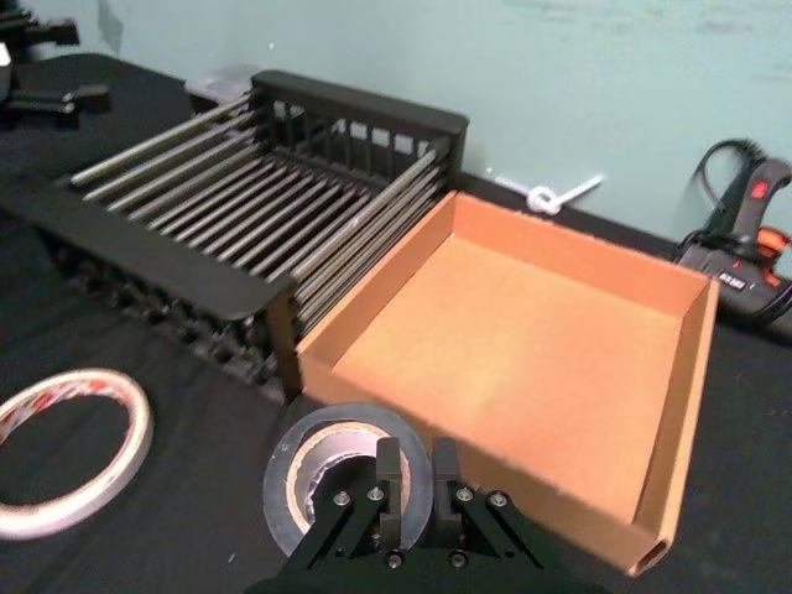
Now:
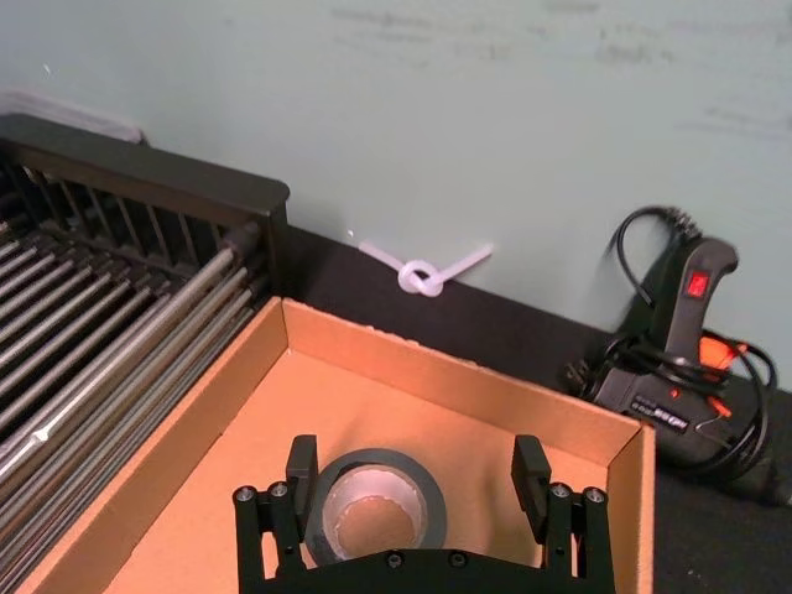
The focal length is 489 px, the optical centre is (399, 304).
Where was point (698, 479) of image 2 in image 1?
[749, 327]
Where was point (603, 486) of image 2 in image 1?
[677, 329]
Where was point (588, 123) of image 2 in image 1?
[686, 77]
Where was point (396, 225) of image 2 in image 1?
[528, 162]
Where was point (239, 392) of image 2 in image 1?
[425, 251]
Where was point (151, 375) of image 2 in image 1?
[391, 215]
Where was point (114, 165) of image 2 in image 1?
[348, 100]
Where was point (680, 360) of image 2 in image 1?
[742, 239]
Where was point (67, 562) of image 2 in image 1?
[353, 302]
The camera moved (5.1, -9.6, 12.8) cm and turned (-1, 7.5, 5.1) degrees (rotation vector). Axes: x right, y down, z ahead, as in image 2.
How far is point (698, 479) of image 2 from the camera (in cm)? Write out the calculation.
Same point in image 1: (749, 327)
Lens distortion: small
Without the rotation = (749, 327) rotated by (1, -7.5, -5.1) degrees = (660, 291)
Parallax in y = 291 - 479 = -188 px
Pixels from centre = 291 - 304 = -13 px
Depth = (focal length * move down - pixels from centre * move ahead) / parallax = (489 * (-9.6) - (-13) * 12.8) / (-188) = (-4694.4 - (-166.4)) / (-188) = -4528 / (-188) = 24.1 cm
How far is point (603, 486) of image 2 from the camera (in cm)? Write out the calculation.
Same point in image 1: (677, 329)
Lens distortion: small
Without the rotation = (677, 329) rotated by (1, -7.5, -5.1) degrees = (598, 299)
Parallax in y = 299 - 486 = -187 px
Pixels from centre = 299 - 304 = -5 px
Depth = (focal length * move down - pixels from centre * move ahead) / parallax = (489 * (-9.6) - (-5) * 12.8) / (-187) = (-4694.4 - (-64)) / (-187) = -4630.4 / (-187) = 24.8 cm
